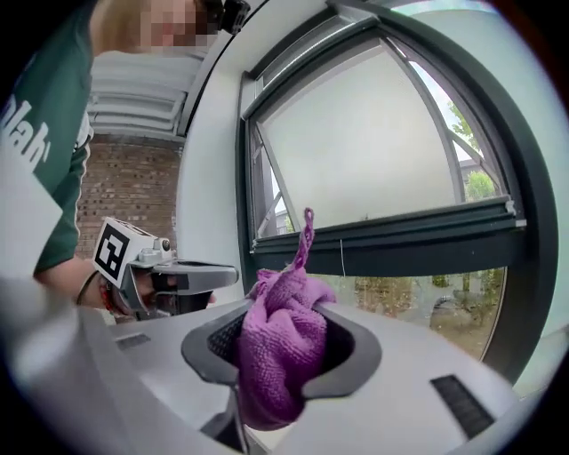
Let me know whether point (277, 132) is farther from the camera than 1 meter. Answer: no
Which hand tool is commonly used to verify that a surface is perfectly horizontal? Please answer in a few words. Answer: A spirit level
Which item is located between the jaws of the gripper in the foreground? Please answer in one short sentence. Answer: A bunched purple cloth is between the jaws of the gripper.
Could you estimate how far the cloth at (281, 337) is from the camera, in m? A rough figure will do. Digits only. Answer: 0.06
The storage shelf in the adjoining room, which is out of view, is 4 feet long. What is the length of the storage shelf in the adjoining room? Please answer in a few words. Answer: 4 feet
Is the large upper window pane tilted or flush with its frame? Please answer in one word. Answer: Tilted
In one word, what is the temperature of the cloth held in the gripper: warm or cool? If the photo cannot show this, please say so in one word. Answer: Unknown
